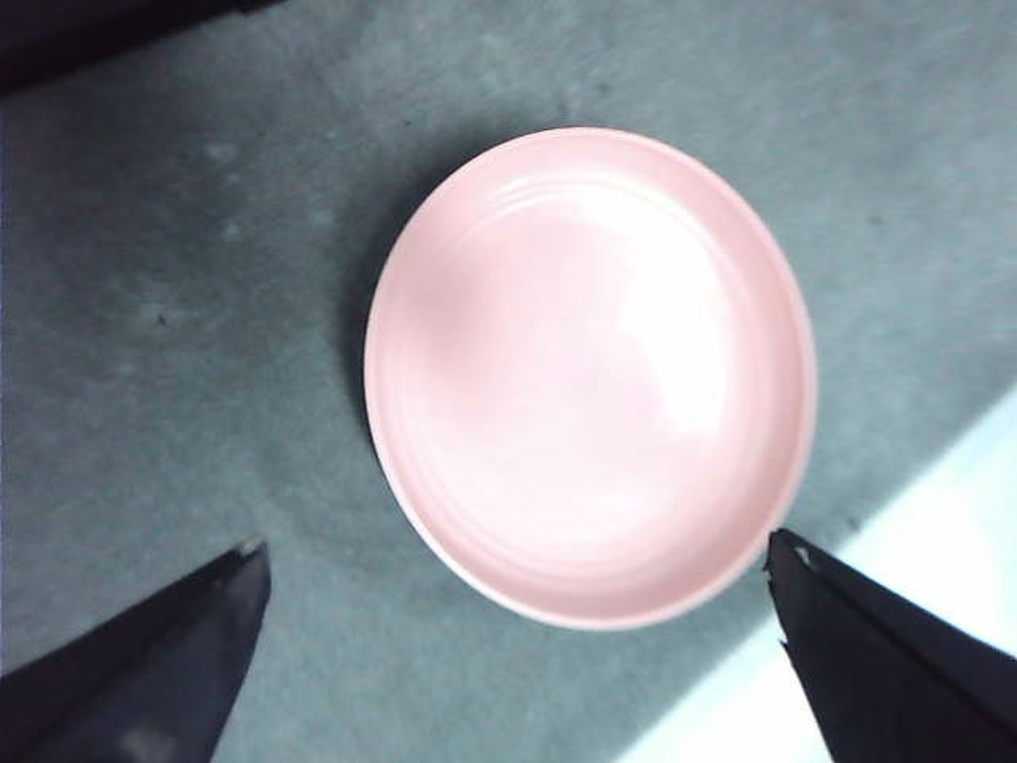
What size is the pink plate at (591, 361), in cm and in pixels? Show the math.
Real size ≈ 20.3 cm
Opposite edges: (591, 129), (591, 627)
Apparent size = 627 − 129 = 498 px
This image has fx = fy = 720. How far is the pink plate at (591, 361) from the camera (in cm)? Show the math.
Depth = focal length × real size ÷ apparent size = 720 × 20.3 ÷ 498 = 29.3 cm
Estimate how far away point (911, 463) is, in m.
0.382
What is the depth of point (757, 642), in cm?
34.6
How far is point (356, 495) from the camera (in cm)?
28.9
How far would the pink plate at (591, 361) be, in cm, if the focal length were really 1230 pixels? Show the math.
Depth = focal length × real size ÷ apparent size = 1230 × 20.3 ÷ 498 = 50.1 cm
